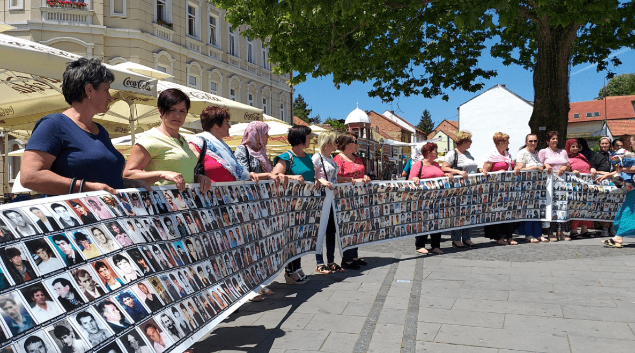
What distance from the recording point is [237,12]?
11656 mm

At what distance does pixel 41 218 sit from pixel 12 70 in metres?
3.94

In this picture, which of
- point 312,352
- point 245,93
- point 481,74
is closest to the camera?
point 312,352

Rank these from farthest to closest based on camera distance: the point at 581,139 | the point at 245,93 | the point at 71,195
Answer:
the point at 245,93 → the point at 581,139 → the point at 71,195

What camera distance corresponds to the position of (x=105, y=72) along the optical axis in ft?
9.66

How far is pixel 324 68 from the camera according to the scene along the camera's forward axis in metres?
12.7

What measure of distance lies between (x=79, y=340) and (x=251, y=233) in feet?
7.76

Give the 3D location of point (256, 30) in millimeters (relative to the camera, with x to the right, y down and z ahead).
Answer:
(-1481, -3555, 11945)

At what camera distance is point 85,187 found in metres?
2.56

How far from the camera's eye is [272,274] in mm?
4691

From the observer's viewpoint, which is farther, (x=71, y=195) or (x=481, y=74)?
(x=481, y=74)

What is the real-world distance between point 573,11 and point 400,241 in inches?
208

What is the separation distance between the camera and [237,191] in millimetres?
4102

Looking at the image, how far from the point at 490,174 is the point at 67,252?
7.51 meters

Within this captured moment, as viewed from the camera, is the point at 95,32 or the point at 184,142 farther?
the point at 95,32

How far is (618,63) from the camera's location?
586 inches

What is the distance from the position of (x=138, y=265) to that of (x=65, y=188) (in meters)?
0.57

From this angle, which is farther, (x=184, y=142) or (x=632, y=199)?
(x=632, y=199)

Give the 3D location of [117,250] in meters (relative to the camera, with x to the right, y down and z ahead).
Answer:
(-0.96, 0.36, 2.37)

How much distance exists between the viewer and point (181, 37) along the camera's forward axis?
2527cm

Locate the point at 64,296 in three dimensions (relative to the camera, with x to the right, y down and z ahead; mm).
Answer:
(-1004, 478, 1949)

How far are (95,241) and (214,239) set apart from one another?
4.26ft

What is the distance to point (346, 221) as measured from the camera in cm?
660
